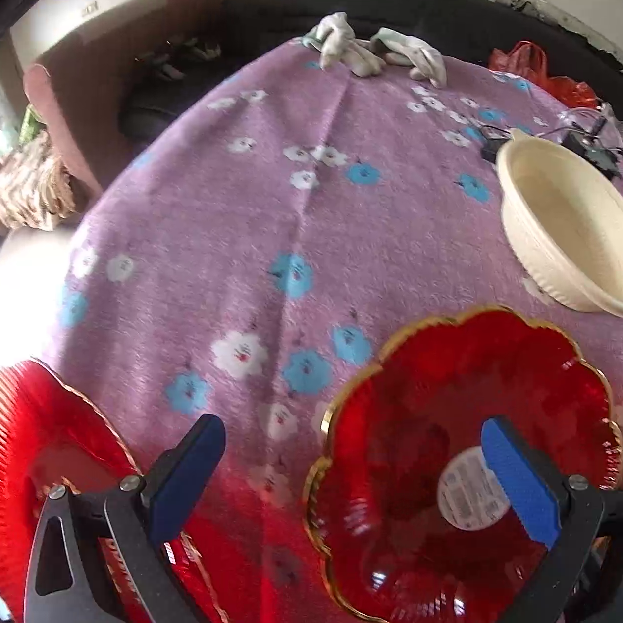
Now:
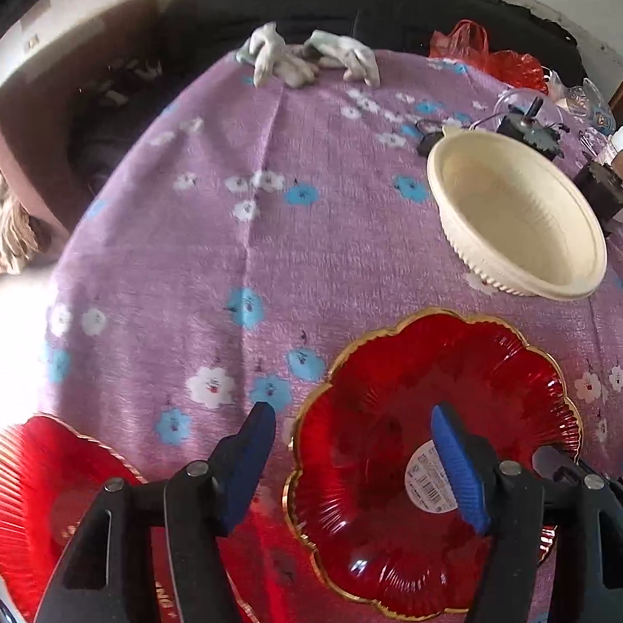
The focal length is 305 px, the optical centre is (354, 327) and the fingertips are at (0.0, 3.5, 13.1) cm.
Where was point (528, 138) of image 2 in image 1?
[589, 156]
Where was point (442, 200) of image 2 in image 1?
[513, 196]
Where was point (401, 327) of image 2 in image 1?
[462, 319]
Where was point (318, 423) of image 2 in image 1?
[357, 411]
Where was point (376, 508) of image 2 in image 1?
[402, 516]
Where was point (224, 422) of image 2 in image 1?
[248, 395]
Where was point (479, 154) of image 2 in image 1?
[543, 163]
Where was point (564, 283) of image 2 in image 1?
[622, 299]
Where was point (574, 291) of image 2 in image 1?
out of view
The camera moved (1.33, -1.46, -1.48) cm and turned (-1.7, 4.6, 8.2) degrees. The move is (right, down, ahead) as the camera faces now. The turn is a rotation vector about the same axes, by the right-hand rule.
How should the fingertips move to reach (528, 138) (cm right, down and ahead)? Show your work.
Same point in image 1: (589, 156)
Lens distortion: too large to triangulate
Depth by eye ≈ 18.9 cm
Right of the camera ≈ 14.7 cm
Down from the camera ≈ -15.9 cm
From the fingertips = (right, down, depth) − fingertips = (14.7, -15.9, 18.9) − (0.0, 3.5, 13.1) = (14.7, -19.4, 5.8) cm
Would closing now pinch that exact spot? no
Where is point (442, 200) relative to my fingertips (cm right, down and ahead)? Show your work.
Same point in image 1: (513, 196)
Lens distortion: too large to triangulate
Depth by eye ≈ 15.4 cm
Right of the camera ≈ 4.9 cm
Down from the camera ≈ -7.1 cm
From the fingertips = (right, down, depth) − fingertips = (4.9, -7.1, 15.4) − (0.0, 3.5, 13.1) = (4.9, -10.6, 2.3) cm
Would closing now pinch that exact spot? no
